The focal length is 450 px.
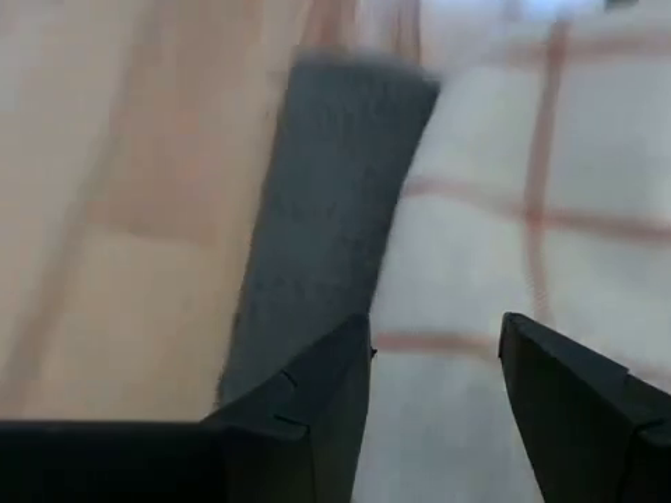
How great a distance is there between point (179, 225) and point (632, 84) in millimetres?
177

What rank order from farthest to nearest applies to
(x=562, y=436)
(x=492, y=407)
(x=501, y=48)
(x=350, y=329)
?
1. (x=501, y=48)
2. (x=492, y=407)
3. (x=350, y=329)
4. (x=562, y=436)

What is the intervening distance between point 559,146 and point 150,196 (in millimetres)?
157

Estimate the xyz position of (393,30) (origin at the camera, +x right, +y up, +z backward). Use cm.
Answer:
(3.1, 11.8, -23.9)

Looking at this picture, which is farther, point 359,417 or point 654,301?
point 654,301

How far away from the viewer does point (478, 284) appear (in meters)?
0.147

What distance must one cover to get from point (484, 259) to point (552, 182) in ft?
0.140

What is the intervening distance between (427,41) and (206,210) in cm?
15.0

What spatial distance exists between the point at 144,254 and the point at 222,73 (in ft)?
0.305

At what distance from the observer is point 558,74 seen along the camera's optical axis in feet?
0.538

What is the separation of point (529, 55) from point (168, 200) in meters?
0.151

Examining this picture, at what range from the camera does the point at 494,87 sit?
170 millimetres

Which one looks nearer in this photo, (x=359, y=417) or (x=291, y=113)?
(x=359, y=417)

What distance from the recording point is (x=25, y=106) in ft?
0.628

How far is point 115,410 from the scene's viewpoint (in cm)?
15.1

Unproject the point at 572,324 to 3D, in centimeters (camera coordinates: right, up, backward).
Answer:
(8.3, -2.6, -15.0)

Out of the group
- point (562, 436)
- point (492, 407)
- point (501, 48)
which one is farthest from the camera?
point (501, 48)

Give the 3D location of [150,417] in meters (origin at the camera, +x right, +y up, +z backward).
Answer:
(-0.059, -0.054, -0.151)

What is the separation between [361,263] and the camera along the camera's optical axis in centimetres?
16.9

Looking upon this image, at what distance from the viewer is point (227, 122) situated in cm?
20.1

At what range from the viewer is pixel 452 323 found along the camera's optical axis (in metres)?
0.141

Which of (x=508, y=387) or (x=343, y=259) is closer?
(x=508, y=387)

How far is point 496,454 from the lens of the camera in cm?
12.9
